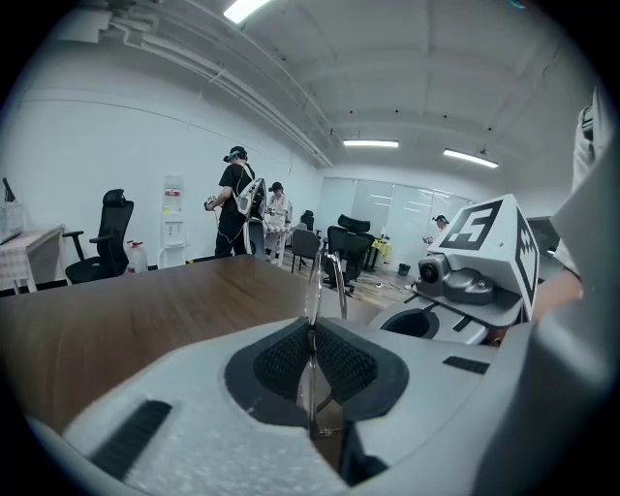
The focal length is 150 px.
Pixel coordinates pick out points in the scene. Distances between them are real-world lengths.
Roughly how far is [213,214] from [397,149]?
466.8cm

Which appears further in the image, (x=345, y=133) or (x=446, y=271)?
(x=345, y=133)

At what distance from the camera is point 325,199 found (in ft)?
14.44

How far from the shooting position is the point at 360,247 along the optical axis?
1543 millimetres

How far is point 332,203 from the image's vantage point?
431.3 cm

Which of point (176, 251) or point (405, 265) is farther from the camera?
point (405, 265)

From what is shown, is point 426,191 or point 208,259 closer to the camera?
point 208,259

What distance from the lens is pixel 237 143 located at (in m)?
2.07

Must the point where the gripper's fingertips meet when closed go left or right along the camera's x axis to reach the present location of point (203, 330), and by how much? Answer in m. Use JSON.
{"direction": "left", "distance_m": 0.251}

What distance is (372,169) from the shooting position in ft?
12.04

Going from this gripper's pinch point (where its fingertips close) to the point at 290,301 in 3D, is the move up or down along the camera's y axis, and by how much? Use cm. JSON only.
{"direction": "down", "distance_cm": 13.3}

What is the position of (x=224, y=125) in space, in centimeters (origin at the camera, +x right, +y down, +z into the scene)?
(-136.8, -192.9, 175.1)

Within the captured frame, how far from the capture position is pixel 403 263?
3486 millimetres

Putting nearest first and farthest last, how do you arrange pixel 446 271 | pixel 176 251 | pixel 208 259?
pixel 446 271
pixel 176 251
pixel 208 259

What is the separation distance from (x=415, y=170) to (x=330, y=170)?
2.42 metres

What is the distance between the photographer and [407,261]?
3.44 metres

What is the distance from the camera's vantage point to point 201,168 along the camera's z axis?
1.71m

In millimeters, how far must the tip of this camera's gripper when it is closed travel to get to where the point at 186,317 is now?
380

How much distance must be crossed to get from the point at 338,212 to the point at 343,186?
798 millimetres

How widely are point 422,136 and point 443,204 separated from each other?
1.81m

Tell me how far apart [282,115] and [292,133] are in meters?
0.53

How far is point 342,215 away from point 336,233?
21.7 centimetres

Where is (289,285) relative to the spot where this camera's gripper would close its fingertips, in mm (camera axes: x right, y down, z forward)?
(-91, 104, 460)

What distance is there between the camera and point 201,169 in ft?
5.65

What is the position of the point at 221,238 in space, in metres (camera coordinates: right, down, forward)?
(-0.878, -0.070, 1.328)

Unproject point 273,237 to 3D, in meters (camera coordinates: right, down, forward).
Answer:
(-0.645, -0.143, 2.563)

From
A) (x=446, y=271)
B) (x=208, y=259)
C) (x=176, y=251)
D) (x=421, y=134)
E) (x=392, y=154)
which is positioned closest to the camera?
(x=446, y=271)
